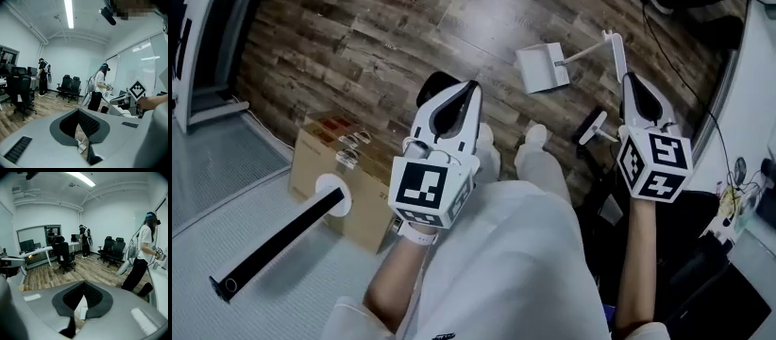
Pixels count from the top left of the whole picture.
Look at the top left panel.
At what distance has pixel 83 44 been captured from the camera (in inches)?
95.19

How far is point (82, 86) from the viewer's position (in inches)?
107.82

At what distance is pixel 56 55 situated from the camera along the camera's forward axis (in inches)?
90.41

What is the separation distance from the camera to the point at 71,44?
7.650ft

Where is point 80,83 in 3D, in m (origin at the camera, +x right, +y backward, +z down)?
(-0.192, -2.522, -0.009)

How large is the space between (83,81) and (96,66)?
112.5cm

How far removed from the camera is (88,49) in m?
2.489

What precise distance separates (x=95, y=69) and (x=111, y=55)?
3.572 ft

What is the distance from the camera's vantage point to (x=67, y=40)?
2.241 metres

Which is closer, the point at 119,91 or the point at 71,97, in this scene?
the point at 119,91

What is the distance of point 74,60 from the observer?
8.157ft

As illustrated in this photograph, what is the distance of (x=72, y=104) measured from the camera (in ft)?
6.296

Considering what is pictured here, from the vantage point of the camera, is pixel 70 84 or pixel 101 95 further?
pixel 70 84

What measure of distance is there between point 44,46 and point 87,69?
3.069 m

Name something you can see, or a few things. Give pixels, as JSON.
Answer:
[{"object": "dustpan", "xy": [81, 146]}]

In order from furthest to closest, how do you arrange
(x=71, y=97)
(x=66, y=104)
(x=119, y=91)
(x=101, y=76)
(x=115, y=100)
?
(x=71, y=97), (x=66, y=104), (x=119, y=91), (x=101, y=76), (x=115, y=100)

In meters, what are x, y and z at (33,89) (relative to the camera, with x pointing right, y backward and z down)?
(-1.214, -0.829, 0.133)

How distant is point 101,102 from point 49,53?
4.163 m
